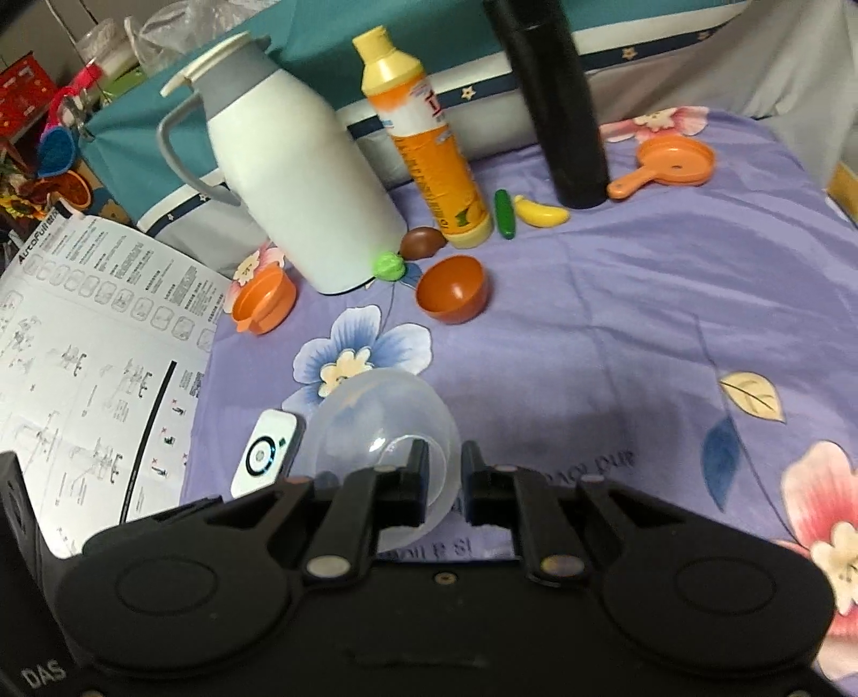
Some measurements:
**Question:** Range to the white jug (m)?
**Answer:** 0.351 m

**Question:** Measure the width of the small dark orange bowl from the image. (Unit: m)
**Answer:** 0.064 m

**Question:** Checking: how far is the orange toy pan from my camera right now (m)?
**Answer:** 0.354 m

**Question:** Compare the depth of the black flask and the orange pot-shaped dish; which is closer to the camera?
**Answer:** The black flask

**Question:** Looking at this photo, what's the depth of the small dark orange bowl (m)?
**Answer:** 0.364 m

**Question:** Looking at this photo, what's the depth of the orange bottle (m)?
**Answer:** 0.322 m

